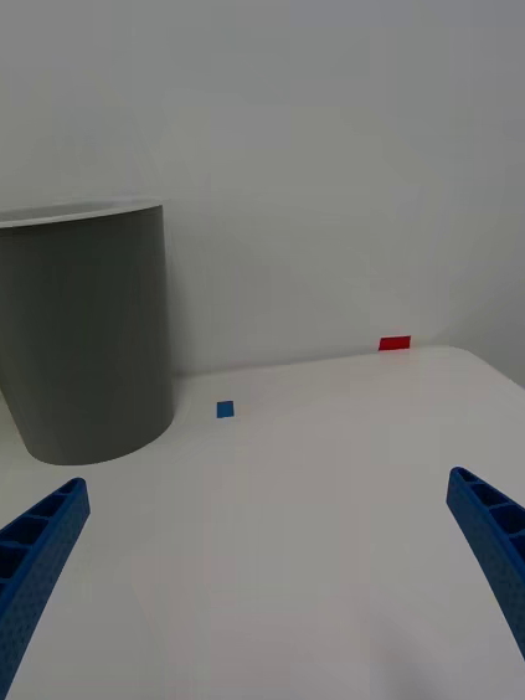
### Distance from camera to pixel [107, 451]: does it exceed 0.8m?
no

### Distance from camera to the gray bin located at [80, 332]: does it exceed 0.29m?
yes

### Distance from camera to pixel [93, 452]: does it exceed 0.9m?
no

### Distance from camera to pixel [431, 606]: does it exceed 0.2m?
yes

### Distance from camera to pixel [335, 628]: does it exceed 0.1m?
yes

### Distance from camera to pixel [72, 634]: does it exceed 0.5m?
no

